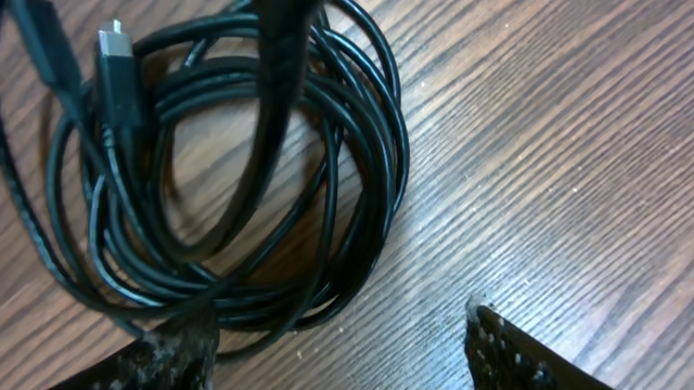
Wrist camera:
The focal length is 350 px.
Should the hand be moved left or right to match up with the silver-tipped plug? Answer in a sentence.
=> The silver-tipped plug is positioned to the gripper's left.
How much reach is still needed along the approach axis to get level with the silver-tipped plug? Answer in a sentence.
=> The forward distance from the fingertips along the gripper's pointing direction to the silver-tipped plug is 4.6 centimeters.
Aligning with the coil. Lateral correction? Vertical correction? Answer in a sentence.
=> Before approaching the coil, the arm must first move 0.5 centimeters right and 3.3 centimeters up.
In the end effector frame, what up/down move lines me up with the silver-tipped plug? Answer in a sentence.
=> From the hand camera's perspective, the silver-tipped plug is offset from the gripper centerline by 6.6 centimeters up.
